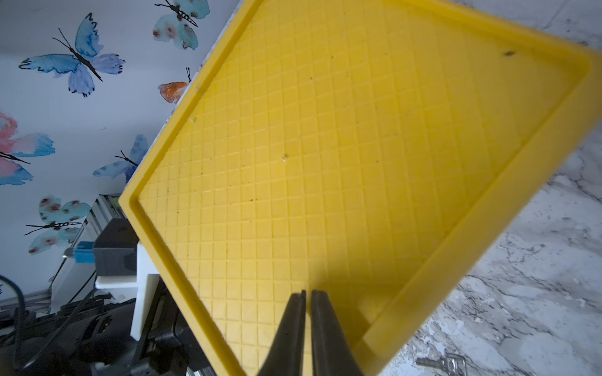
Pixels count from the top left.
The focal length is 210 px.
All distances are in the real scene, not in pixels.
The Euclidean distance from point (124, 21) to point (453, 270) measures 24.0 inches.
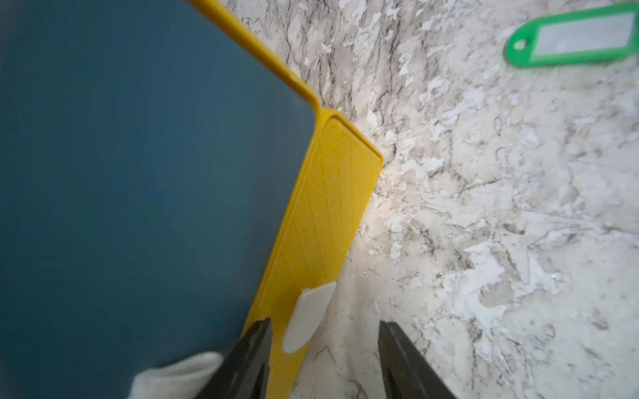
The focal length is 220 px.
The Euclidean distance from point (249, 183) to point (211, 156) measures 0.6 inches.
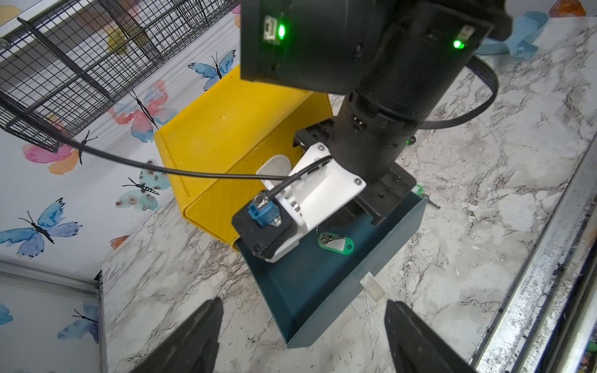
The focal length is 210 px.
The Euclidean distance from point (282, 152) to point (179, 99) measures 19.7 inches.
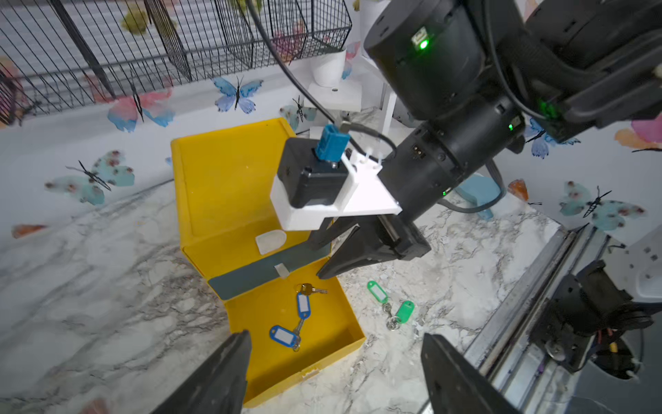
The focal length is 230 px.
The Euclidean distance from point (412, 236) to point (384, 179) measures 1.8 inches.
